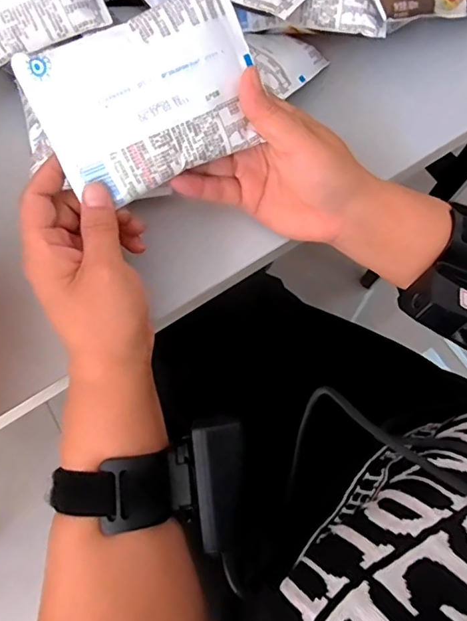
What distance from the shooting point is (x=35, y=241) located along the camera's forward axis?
275 millimetres

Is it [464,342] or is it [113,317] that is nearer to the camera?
[113,317]

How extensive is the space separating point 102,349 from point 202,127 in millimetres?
141

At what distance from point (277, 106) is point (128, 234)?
0.405 ft

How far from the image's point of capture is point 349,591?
21.7cm

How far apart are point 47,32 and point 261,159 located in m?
0.180

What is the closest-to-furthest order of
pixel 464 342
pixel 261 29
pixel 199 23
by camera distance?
1. pixel 199 23
2. pixel 464 342
3. pixel 261 29

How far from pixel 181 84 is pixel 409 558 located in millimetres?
264

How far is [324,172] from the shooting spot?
0.292 meters

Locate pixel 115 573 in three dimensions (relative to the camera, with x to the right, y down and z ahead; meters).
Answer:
(-0.060, 0.132, 0.271)

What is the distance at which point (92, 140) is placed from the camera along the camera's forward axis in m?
0.280

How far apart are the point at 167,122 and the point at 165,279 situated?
10.9 centimetres

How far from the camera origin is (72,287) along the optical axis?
27.2cm

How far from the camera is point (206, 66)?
0.278m

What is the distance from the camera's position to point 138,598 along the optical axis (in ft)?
0.884

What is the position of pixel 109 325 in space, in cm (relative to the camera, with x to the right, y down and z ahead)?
(-6.8, 0.7, 27.7)

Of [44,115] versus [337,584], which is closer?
[337,584]

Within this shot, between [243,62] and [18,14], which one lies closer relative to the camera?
[243,62]

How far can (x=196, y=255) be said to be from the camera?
351mm

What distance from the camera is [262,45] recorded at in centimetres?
34.9

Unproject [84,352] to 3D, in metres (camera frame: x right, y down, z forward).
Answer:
(-0.082, 0.022, 0.283)

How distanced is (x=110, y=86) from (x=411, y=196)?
20.0 centimetres

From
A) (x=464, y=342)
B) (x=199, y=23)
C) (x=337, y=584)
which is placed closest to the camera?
(x=337, y=584)
